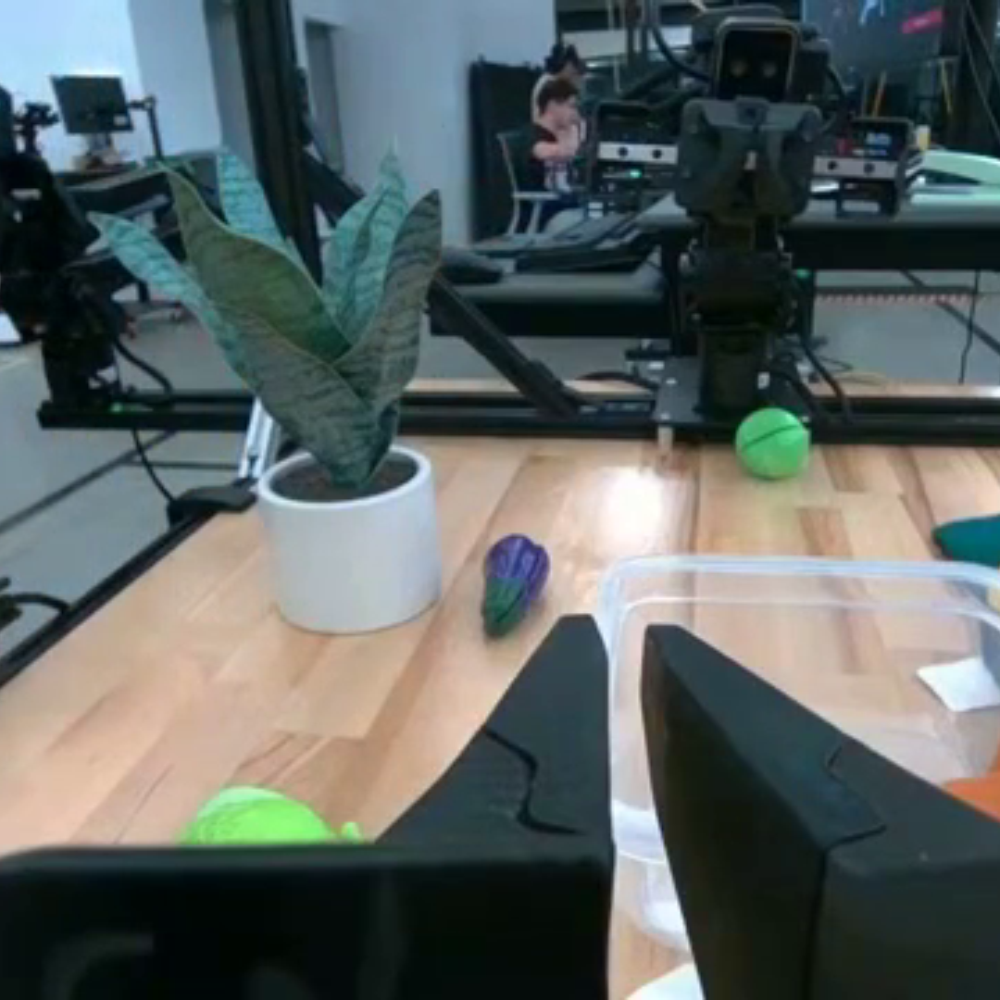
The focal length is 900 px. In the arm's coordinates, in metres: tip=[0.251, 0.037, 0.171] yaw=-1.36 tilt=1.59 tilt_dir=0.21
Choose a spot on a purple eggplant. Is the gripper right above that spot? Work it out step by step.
Purple eggplant: at (515, 556)
Where the gripper would land: below the image
Error right in the image ≈ -0.018 m
Error up in the image ≈ 0.347 m
Image right, in the arm's axes = (cos(yaw), sin(yaw)) = (cos(-1.36), sin(-1.36)) = (0.209, -0.978)
Image up, in the arm's axes = (-sin(yaw), cos(yaw)) = (0.978, 0.209)
Move = error right × image right + error up × image up = -0.018 × (0.209, -0.978) + 0.347 × (0.978, 0.209) = (0.336, 0.090) m
Goal = tip + move = (0.251, 0.037) + (0.336, 0.090) = (0.587, 0.127) m
Length of the move = √(0.336² + 0.090²) = 0.348 m
Lined up (within 0.02 m)? 0.348 ≥ 0.02, so no
